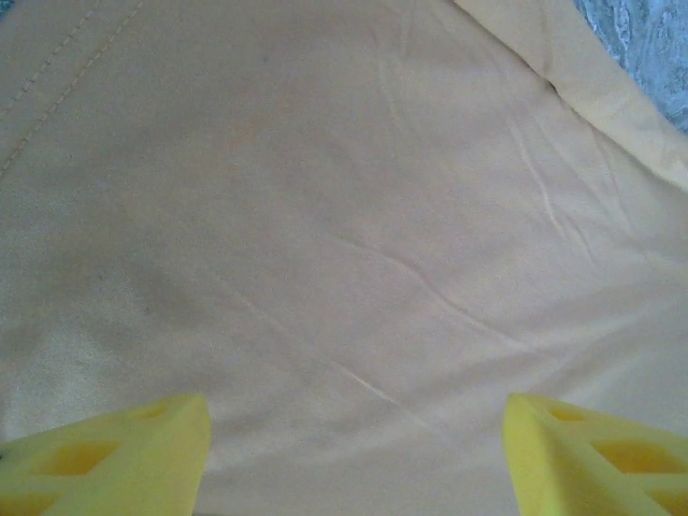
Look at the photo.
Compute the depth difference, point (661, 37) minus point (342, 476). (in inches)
About 2 inches further away.
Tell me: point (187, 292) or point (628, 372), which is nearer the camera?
Closer: point (187, 292)
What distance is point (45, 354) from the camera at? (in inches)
I'd estimate 4 inches.
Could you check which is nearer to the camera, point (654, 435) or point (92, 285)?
Going with point (654, 435).
